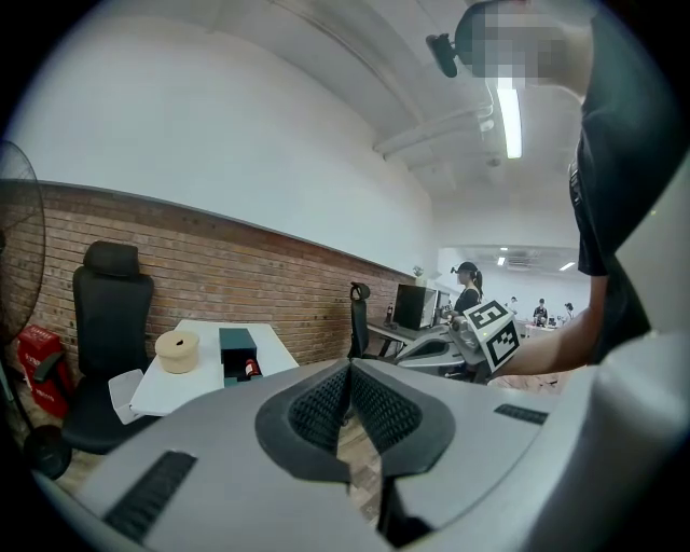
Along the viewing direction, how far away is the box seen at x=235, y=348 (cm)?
56.4cm.
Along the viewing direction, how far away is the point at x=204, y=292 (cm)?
87.8cm.
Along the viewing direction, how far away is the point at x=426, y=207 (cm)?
273.3cm.
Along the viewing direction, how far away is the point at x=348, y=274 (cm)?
174.3cm.
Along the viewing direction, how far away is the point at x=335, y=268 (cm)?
162.4cm.
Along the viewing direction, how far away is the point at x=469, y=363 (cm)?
18.6cm.
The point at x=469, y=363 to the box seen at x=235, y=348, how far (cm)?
75.8cm.
